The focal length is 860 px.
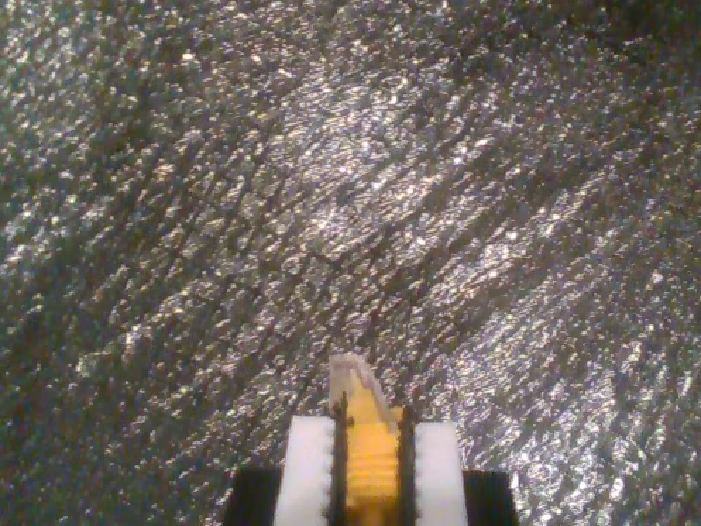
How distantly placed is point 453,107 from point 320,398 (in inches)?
3.85

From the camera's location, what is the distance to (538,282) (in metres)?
0.27

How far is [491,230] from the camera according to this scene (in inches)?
10.38

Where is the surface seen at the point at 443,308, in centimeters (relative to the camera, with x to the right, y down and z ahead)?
(2.9, 1.4, 26.5)

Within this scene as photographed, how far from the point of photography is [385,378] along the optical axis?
0.874ft

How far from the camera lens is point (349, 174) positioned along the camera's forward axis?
259 millimetres

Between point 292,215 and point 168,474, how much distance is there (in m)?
0.09

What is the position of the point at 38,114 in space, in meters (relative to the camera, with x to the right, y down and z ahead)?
(-0.088, -0.042, 0.249)

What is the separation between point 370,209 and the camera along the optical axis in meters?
0.26

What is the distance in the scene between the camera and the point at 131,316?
25.9 centimetres

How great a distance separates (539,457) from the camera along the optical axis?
0.27 m

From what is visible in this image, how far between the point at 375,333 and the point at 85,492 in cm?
10.0

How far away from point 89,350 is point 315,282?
0.07m

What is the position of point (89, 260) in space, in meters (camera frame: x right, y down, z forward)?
(-0.076, -0.001, 0.256)

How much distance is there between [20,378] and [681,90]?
0.714ft

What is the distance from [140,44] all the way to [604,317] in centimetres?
16.3

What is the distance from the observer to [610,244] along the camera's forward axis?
26.7 cm

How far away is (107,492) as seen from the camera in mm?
266
